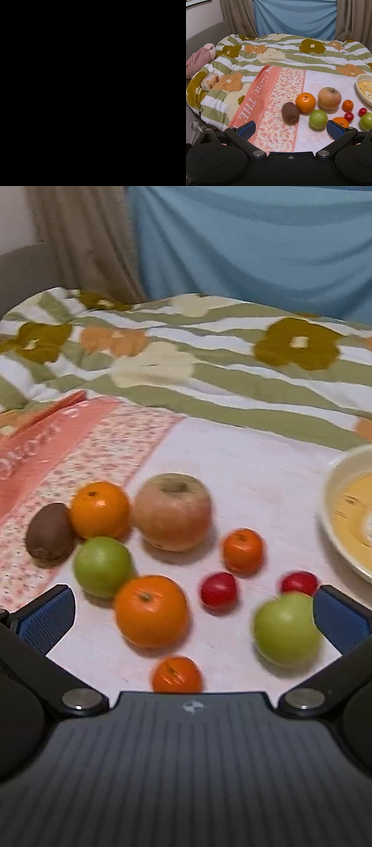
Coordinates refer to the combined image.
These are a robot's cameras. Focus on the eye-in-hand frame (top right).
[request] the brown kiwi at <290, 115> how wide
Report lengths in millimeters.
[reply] 49 millimeters
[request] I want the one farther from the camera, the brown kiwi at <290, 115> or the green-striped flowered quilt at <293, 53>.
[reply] The green-striped flowered quilt
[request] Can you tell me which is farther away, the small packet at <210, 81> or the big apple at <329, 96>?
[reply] The small packet
